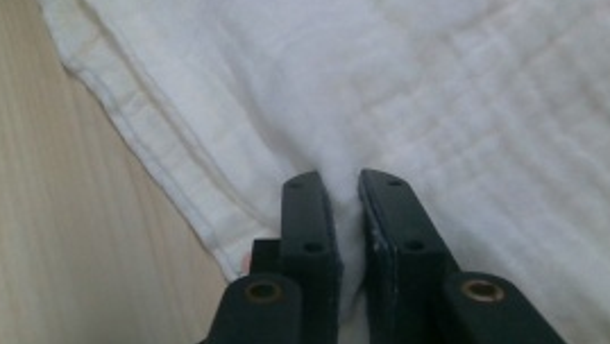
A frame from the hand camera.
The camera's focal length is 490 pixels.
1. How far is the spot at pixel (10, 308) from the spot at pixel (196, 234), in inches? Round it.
2 inches
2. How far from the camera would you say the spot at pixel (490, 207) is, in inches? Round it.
4 inches
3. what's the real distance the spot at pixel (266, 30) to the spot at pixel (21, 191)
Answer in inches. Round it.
3 inches
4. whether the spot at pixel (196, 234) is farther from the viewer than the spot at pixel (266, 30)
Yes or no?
no
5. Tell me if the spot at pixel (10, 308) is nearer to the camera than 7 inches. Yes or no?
yes
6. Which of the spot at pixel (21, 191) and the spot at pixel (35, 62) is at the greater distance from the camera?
the spot at pixel (35, 62)
